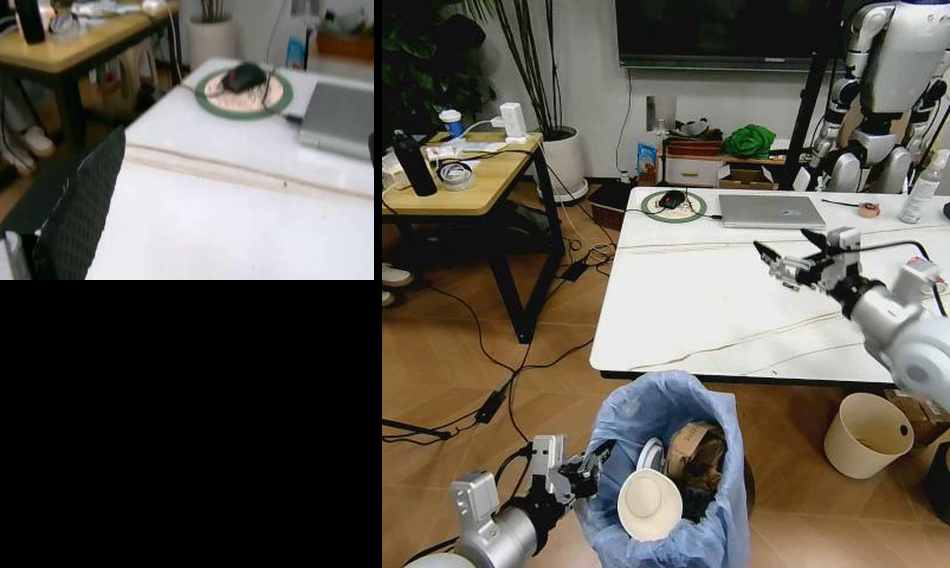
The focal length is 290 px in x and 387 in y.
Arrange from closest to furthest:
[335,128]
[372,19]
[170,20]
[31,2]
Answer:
[335,128] → [31,2] → [170,20] → [372,19]

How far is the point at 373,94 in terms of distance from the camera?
52.9cm

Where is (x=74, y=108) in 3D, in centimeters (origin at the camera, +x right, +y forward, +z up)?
(-39.3, 105.7, 8.4)

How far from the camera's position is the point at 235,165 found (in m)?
0.45

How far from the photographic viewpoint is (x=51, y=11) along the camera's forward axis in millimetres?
1214

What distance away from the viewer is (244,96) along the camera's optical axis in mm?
606

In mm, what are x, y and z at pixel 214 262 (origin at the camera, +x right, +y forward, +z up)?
(32, 331, -105)

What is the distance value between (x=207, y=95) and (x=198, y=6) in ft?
6.95

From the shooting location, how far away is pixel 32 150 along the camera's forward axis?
1771 mm

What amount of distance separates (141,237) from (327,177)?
270 millimetres

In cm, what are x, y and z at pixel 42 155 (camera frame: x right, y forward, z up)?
(-85.4, 180.6, -6.8)

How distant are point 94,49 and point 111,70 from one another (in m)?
1.13

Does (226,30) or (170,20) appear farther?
(226,30)

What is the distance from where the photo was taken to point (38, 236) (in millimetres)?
73

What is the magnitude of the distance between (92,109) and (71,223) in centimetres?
228.2

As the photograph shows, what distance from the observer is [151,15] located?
1345 millimetres

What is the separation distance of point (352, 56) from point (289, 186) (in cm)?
163.0

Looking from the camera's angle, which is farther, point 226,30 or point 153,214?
point 226,30

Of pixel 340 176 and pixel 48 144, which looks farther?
pixel 48 144

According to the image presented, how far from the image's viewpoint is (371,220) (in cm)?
34.2

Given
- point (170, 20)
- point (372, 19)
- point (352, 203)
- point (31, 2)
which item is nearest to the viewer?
point (352, 203)

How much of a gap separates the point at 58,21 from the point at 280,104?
93.1 centimetres

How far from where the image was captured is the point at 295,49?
2008 millimetres
